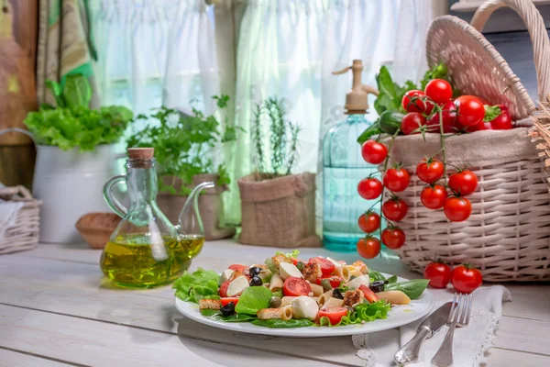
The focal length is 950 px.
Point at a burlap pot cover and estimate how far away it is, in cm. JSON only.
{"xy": [279, 211], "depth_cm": 137.7}
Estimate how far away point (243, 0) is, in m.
1.508
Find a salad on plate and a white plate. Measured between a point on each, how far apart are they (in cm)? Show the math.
Salad on plate: pixel (296, 293), depth ≈ 97.2 cm
White plate: pixel (318, 331), depth ≈ 92.0 cm
Difference across the image ≈ 3.7 cm
Depth difference = 97.2 - 92.0 = 5.2 cm
Total distance = √(difference across the image² + depth difference²) = √(3.7² + 5.2²) = 6.4 cm
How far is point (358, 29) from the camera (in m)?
1.432
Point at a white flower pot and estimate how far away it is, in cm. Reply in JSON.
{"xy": [71, 187], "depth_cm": 146.7}
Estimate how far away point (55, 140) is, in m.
1.434
